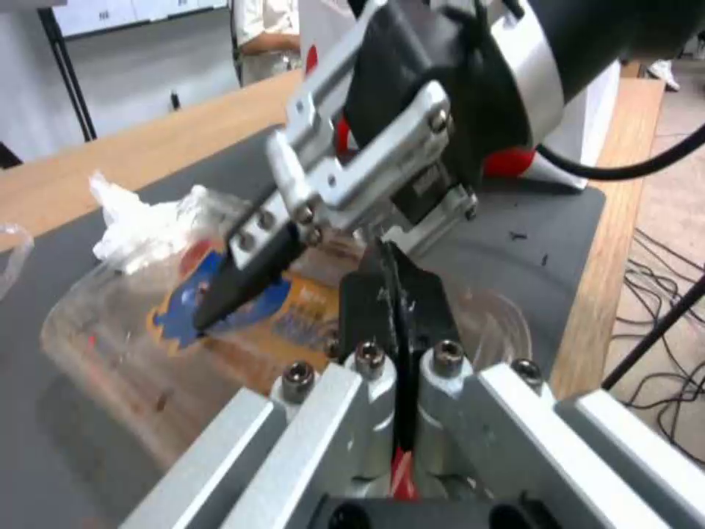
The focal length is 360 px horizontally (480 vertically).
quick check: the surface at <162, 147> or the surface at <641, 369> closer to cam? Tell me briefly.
Pretty sure it's the surface at <162, 147>.
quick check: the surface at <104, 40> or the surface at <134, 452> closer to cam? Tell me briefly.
Pretty sure it's the surface at <134, 452>.
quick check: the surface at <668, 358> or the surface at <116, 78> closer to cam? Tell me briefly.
Pretty sure it's the surface at <668, 358>.
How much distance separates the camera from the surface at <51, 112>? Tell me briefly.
Roughly 2207 mm from the viewpoint.
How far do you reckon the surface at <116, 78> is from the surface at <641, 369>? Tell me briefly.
About 3076 mm, straight-line.
